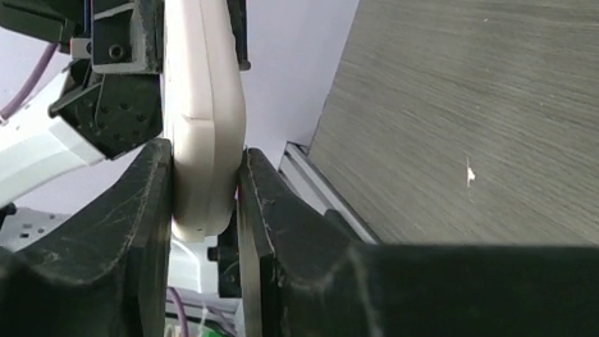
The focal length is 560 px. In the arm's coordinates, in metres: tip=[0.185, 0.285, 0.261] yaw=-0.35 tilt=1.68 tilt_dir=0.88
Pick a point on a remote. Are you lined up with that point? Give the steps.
Remote: at (196, 16)
Going straight down, the gripper lands: right of the image
Gap right in the image ≈ 0.031 m (measured in the arm's xy plane; from this camera angle, the point appears left of the landing spot)
Gap up in the image ≈ 0.017 m
Image right, in the arm's axes = (cos(yaw), sin(yaw)) = (cos(-0.35), sin(-0.35)) = (0.939, -0.343)
Image up, in the arm's axes = (-sin(yaw), cos(yaw)) = (0.343, 0.939)
Move = gap right × image right + gap up × image up = 0.031 × (0.939, -0.343) + 0.017 × (0.343, 0.939) = (0.035, 0.005) m
New position = tip + move = (0.185, 0.285) + (0.035, 0.005) = (0.220, 0.290) m
Distance to move = √(0.035² + 0.005²) = 0.035 m
Lined up (within 0.02 m)? 0.035 ≥ 0.02, so no
